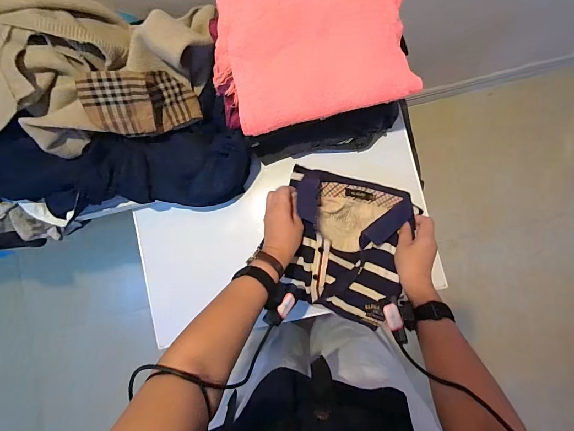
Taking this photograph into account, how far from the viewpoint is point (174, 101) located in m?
0.560

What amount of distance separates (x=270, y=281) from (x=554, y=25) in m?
1.506

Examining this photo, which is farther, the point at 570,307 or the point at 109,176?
the point at 570,307

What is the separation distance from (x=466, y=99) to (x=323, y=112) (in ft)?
3.796

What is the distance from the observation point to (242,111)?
1.690 feet

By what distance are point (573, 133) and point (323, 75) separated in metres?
1.375

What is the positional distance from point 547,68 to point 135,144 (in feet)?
5.099

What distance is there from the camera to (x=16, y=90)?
1.505 ft

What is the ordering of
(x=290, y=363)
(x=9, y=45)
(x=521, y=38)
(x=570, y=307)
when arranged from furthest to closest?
(x=570, y=307), (x=521, y=38), (x=290, y=363), (x=9, y=45)

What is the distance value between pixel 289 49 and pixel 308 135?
16.4 cm

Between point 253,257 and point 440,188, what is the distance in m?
1.143

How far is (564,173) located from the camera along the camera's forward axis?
1.325 metres

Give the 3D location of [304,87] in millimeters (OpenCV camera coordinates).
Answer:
(28, -200, 500)

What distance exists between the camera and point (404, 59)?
0.500 metres

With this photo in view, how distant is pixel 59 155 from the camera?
0.530 metres

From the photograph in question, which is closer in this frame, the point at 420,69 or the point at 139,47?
the point at 139,47

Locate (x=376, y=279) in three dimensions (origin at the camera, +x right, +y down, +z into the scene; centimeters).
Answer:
(15.6, 11.2, 55.4)

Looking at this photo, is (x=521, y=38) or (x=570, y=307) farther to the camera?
(x=570, y=307)

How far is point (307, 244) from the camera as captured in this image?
56.3 cm

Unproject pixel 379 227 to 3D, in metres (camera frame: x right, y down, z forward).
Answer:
(0.161, 0.022, 0.553)

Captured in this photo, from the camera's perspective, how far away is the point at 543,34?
122.8 cm

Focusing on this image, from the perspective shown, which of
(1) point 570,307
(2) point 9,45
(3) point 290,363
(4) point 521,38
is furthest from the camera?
(1) point 570,307

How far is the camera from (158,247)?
67.0cm
